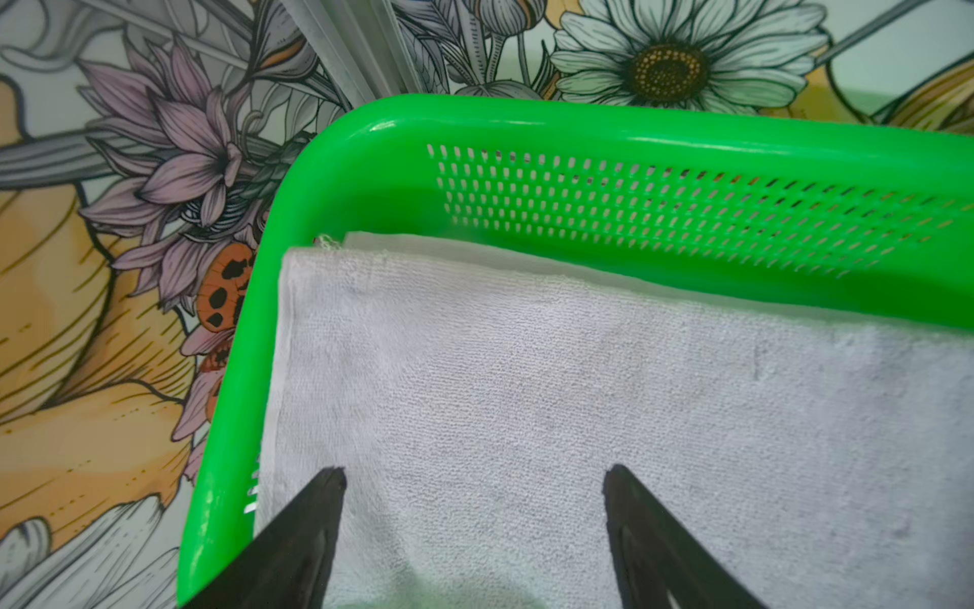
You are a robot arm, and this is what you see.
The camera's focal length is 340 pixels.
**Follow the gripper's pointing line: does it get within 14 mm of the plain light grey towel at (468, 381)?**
No

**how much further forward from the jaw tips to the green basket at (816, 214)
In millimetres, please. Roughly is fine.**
About 97 mm, forward only.

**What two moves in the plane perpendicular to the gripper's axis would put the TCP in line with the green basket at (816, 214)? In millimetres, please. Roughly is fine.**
In the gripper's own frame, pointing the fingers straight at the green basket at (816, 214) calls for a shift of 165 mm to the right and 46 mm up.

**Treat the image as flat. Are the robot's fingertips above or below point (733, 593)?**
In the image, the robot's fingertips are above point (733, 593).

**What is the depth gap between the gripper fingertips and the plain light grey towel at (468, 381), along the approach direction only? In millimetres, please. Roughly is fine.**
Looks like 82 mm.

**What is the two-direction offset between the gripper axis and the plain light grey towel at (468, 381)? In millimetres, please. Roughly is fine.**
Move 2 mm to the left and 33 mm down.

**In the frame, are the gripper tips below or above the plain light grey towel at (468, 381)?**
In the frame, the gripper tips are below the plain light grey towel at (468, 381).

